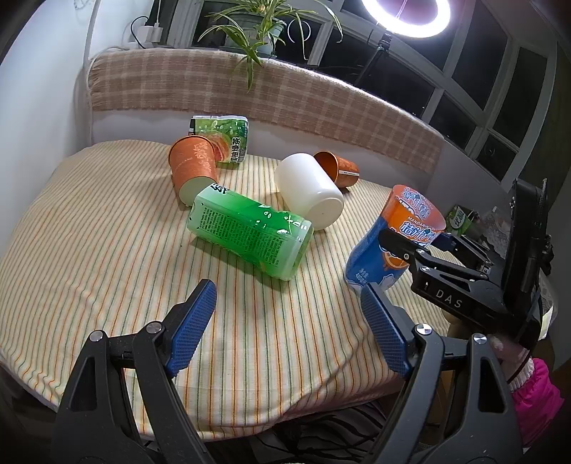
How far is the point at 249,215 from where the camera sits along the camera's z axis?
0.648 ft

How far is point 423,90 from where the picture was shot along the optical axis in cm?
104.6

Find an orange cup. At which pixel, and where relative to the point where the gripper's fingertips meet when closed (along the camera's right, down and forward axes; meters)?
(193,170), offset (-0.109, -0.101, 0.105)

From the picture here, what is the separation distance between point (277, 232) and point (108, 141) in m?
0.424

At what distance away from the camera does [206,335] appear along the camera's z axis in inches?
6.25

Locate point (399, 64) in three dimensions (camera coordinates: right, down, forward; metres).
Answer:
(0.678, -0.978, 0.924)

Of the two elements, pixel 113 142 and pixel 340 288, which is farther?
pixel 113 142

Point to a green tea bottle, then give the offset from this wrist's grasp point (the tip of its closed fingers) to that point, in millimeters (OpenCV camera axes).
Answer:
(221, 137), offset (-99, -170, 177)

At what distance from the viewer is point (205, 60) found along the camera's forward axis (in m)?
0.300

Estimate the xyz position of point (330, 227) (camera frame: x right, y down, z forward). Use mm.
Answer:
(64, 1, 319)

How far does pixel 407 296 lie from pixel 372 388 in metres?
0.141

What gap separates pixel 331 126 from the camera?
437 millimetres

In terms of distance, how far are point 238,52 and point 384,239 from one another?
0.403 m

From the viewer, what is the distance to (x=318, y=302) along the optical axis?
0.219 metres

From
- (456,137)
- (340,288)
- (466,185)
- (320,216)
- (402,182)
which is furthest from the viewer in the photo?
(456,137)

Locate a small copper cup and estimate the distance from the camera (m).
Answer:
[337,171], 0.348 m

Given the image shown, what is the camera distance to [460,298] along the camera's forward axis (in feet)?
0.334

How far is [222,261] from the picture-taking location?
221 mm

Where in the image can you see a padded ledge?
(250, 93)

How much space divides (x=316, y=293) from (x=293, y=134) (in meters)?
0.345

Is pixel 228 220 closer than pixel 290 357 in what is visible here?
No

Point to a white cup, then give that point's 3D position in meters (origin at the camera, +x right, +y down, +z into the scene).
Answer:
(309, 195), at (0.027, -0.037, 0.258)

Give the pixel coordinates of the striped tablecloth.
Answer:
(89,228)
